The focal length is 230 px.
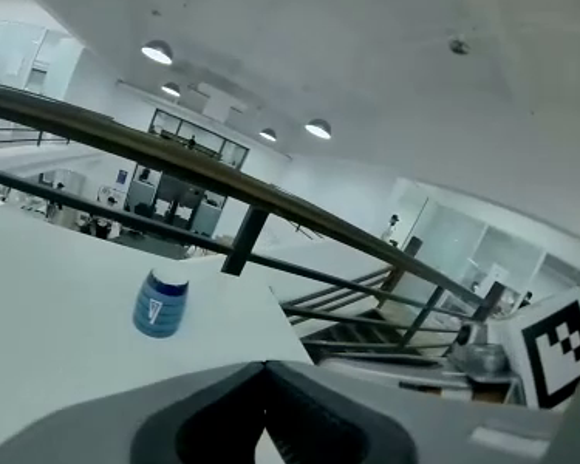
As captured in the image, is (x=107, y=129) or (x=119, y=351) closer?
(x=119, y=351)

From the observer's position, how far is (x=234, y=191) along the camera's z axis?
626mm

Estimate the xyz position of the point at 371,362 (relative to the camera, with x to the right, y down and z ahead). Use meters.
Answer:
(0.061, 0.093, 0.151)

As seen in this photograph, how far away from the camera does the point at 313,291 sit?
2.918m

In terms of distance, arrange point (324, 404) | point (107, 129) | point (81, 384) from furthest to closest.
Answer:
1. point (107, 129)
2. point (81, 384)
3. point (324, 404)

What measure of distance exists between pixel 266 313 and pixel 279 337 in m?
0.079

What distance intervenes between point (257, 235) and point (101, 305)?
48.2cm

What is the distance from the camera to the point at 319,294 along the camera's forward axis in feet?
9.649

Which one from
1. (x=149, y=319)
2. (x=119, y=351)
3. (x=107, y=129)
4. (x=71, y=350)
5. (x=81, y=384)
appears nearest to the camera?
(x=81, y=384)

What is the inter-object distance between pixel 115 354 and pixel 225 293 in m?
0.290

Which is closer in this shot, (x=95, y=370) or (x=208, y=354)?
(x=95, y=370)

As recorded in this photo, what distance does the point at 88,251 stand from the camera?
0.373 meters

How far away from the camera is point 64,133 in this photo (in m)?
0.402

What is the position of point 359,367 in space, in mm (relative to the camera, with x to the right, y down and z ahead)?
(49, 91, 142)

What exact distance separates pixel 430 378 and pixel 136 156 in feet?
2.180

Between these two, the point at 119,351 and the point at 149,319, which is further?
the point at 149,319

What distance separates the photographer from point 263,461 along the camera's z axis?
191 millimetres

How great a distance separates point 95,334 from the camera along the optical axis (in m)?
0.230

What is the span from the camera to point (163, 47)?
8.768ft

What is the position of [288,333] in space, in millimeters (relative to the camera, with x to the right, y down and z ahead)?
(-1, 216, 470)

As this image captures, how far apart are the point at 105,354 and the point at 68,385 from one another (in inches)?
2.50

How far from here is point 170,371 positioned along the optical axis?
249 millimetres

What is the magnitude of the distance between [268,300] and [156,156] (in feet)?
1.499
